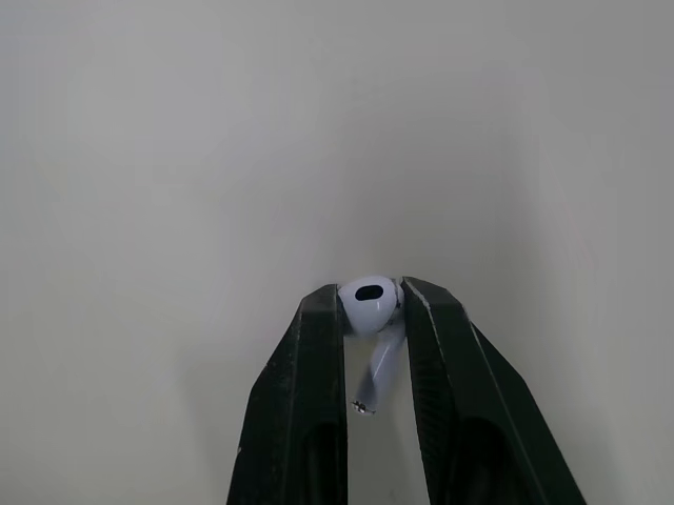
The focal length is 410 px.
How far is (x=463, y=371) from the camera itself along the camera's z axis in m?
0.065

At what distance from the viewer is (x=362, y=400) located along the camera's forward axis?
3.66 inches

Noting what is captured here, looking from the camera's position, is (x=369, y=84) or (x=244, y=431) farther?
(x=369, y=84)

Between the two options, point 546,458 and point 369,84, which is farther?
point 369,84

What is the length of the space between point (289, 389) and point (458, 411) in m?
0.026

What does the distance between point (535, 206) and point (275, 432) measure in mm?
84

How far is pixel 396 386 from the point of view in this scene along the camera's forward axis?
0.334 ft

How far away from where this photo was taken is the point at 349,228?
0.104 metres

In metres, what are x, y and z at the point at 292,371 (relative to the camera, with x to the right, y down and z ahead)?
(-0.008, 0.020, 0.069)

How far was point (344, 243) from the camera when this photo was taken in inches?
4.10

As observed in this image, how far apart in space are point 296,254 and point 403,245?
0.027 metres

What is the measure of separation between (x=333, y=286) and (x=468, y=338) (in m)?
0.033

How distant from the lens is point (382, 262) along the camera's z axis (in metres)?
0.105

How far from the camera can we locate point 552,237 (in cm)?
10.7

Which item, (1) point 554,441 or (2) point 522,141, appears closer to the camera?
(1) point 554,441

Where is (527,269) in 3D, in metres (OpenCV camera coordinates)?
(0.049, 0.004, 0.106)

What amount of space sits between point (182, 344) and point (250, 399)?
0.149ft

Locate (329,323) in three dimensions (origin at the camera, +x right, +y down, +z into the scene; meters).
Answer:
(-0.002, 0.013, 0.076)

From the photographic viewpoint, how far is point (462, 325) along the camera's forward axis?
0.073 meters

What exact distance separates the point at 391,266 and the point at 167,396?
0.066 metres

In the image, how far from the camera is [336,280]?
10.5cm
